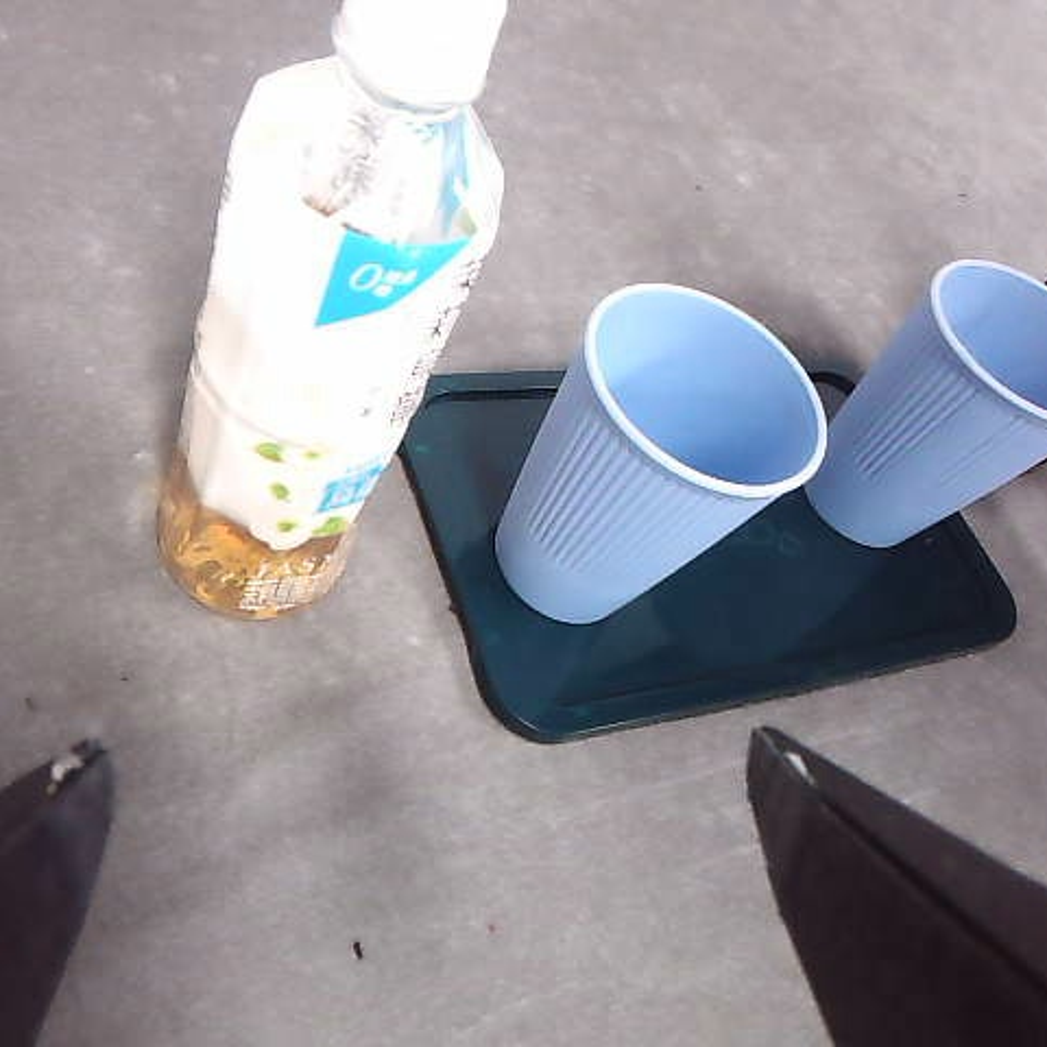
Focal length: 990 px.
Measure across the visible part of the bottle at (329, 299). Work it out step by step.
True size ≈ 5.8 cm
Endpoints: (209, 276), (451, 324)
Apparent size = √((451 - 209)² + (324 - 276)²) = 247 px
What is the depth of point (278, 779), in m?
0.312
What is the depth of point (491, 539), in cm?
38.0
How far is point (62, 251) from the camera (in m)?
0.398
